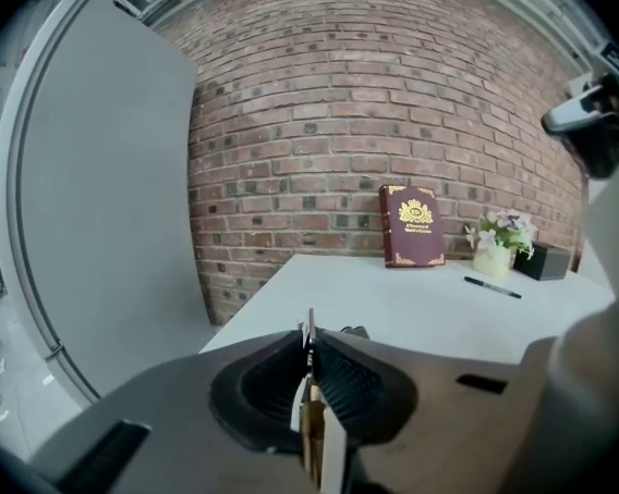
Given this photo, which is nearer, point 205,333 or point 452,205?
point 452,205

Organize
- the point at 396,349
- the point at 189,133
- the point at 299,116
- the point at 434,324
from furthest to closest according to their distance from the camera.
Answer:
the point at 189,133 > the point at 299,116 > the point at 434,324 > the point at 396,349

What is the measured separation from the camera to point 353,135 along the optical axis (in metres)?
0.424

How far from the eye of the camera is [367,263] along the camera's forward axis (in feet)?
1.440

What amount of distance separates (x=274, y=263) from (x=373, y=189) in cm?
40.2

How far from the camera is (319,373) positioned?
0.311ft

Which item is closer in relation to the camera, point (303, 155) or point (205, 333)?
point (303, 155)

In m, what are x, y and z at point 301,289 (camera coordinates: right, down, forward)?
(-0.015, 0.082, 0.303)

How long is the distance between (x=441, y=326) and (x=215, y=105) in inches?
35.03

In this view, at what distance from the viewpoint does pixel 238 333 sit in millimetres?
187

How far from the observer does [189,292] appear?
1.626 ft

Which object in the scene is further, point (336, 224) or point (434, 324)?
point (336, 224)

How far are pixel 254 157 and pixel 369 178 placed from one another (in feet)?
1.224

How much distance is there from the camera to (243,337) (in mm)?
181

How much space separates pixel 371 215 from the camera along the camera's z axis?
1.556ft

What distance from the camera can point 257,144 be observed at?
1.538 ft

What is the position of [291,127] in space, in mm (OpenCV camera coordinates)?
(-54, -374, 442)

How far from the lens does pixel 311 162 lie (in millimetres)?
463

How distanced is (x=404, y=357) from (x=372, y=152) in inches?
20.29

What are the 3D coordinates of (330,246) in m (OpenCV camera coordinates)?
(0.068, -0.002, 0.516)

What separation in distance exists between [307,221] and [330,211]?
77 mm

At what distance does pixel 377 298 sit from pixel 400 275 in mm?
127

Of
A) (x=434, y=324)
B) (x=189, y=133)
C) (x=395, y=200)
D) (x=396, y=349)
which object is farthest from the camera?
(x=189, y=133)
